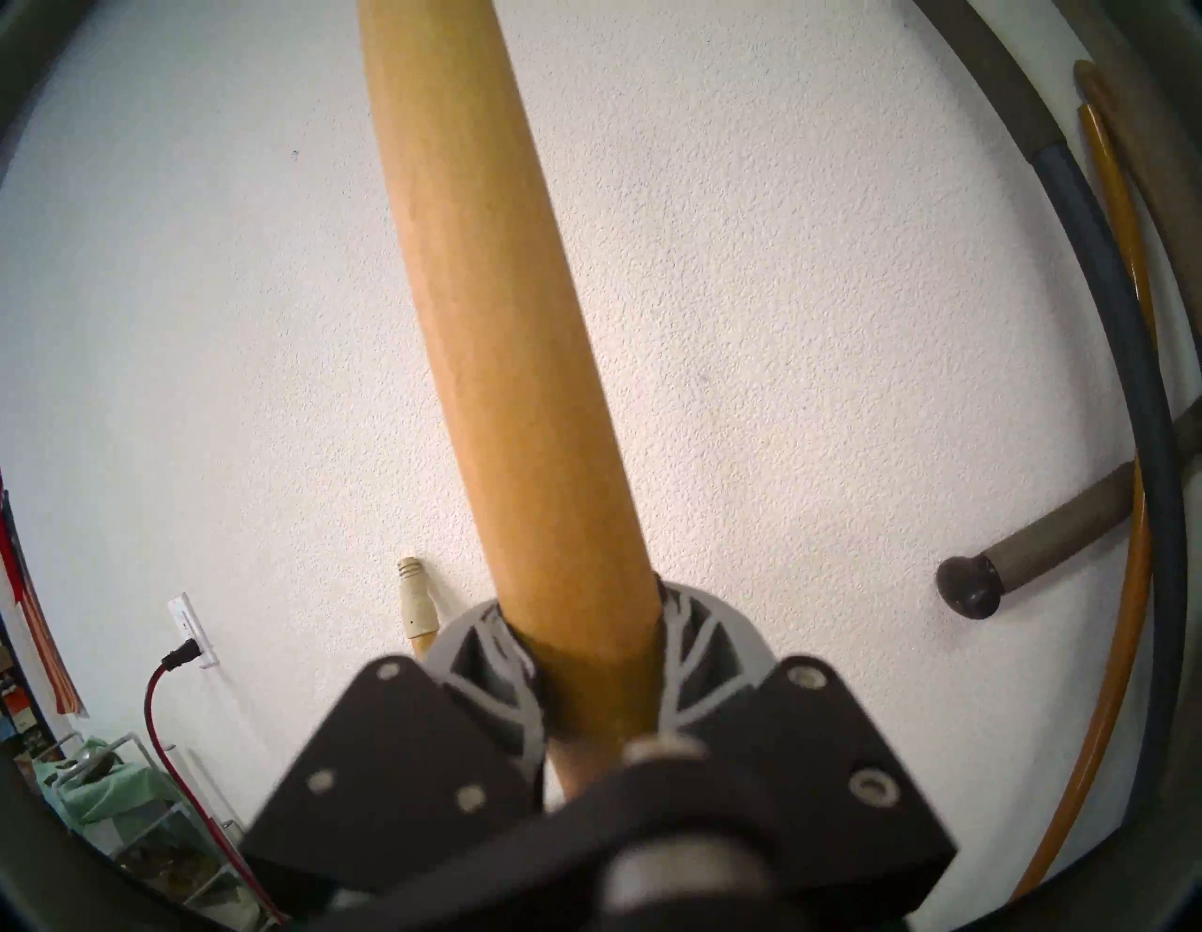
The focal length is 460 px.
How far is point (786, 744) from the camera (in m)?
0.06
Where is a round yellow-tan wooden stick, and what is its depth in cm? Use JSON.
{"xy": [486, 263], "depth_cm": 8.1}
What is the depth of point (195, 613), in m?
0.56
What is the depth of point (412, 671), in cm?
7.7
